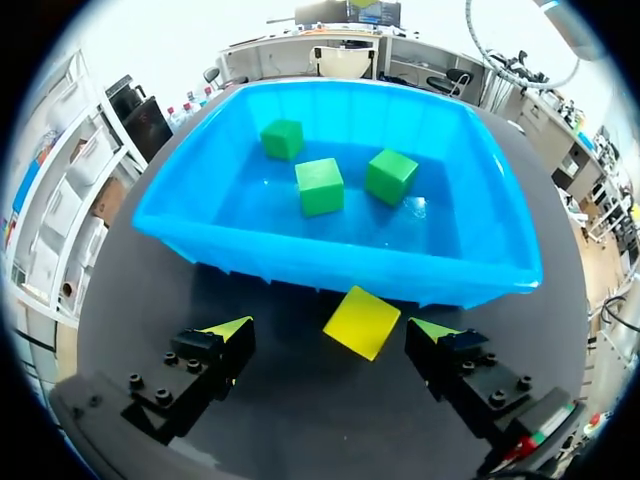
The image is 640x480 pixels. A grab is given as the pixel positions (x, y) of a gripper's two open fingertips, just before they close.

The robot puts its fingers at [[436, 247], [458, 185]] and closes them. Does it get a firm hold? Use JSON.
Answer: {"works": false, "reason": "misses"}

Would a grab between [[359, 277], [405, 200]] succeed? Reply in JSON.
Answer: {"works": false, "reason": "finger_hits_object"}

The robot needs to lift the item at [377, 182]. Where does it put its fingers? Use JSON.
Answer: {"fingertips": [[362, 170], [417, 201]]}

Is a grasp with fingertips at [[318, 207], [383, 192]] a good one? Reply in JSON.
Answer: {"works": false, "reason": "finger_hits_object"}

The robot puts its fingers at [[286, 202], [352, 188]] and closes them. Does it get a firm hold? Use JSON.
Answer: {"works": true}

